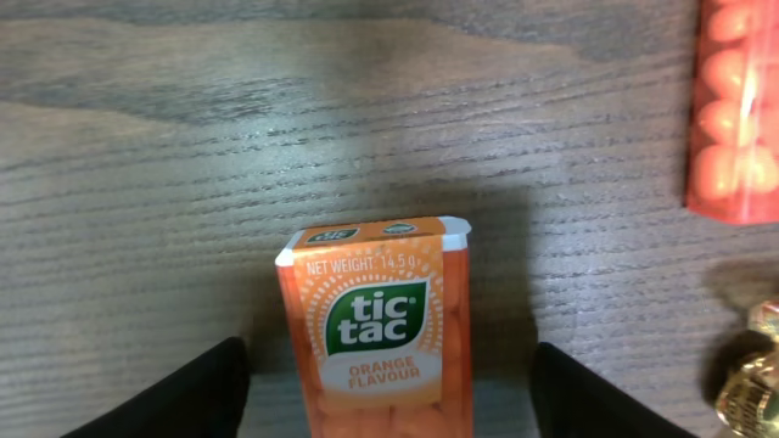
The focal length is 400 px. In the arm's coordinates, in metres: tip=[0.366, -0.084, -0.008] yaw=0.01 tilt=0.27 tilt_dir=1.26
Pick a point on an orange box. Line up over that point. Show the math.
Orange box: pixel (379, 323)
Going straight down, the gripper lands at: (382, 366)
Error right in the picture ≈ -0.001 m
Error up in the picture ≈ 0.018 m
Picture right, in the arm's axes = (cos(yaw), sin(yaw)) = (cos(0.01), sin(0.01)) = (1.000, 0.010)
Picture up, in the arm's axes = (-sin(yaw), cos(yaw)) = (-0.010, 1.000)
Move = error right × picture right + error up × picture up = -0.001 × (1.000, 0.010) + 0.018 × (-0.010, 1.000) = (-0.001, 0.018) m
Target = tip + move = (0.366, -0.084) + (-0.001, 0.018) = (0.365, -0.066) m
Distance to move = √((-0.001)² + 0.018²) = 0.018 m
Already lined up (within 0.02 m)? 0.018 < 0.02, so yes
